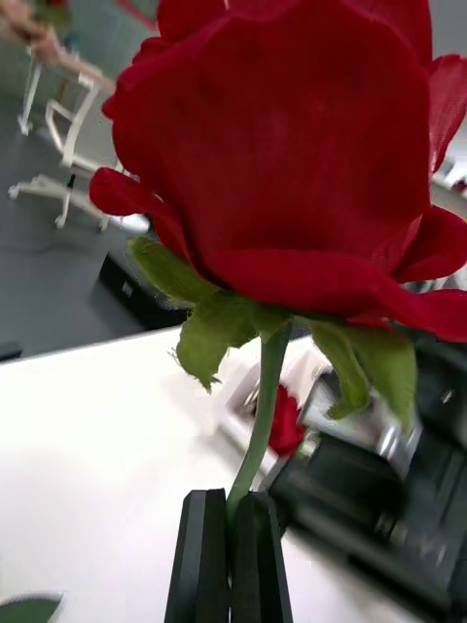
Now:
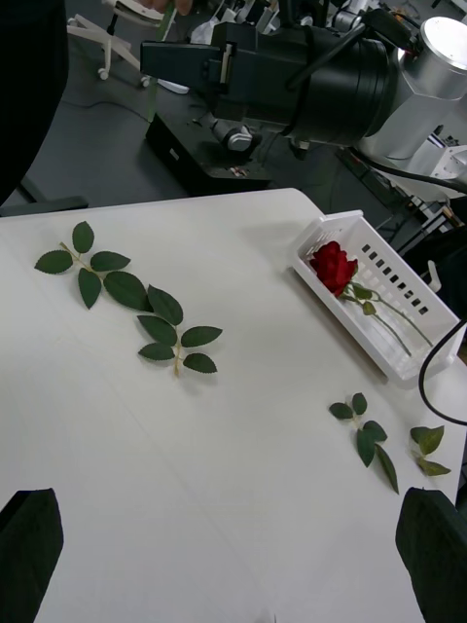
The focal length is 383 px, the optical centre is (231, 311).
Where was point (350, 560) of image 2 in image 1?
out of view
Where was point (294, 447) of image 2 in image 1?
out of view
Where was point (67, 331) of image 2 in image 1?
out of view
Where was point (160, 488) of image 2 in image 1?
out of view
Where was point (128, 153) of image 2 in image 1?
[79, 292]
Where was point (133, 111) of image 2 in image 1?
[89, 252]
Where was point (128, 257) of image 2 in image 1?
out of view
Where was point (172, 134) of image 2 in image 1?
[125, 271]
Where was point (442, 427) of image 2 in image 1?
out of view
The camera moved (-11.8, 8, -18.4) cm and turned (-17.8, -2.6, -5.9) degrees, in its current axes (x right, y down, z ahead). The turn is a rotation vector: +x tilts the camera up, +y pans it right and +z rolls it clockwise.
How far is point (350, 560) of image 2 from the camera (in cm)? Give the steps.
Match in image 1: out of view, so can't triangulate
Estimated depth ≈ 45.4 cm
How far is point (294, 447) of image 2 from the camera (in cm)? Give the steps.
Match in image 1: out of view, so can't triangulate
Estimated depth ≈ 51.4 cm
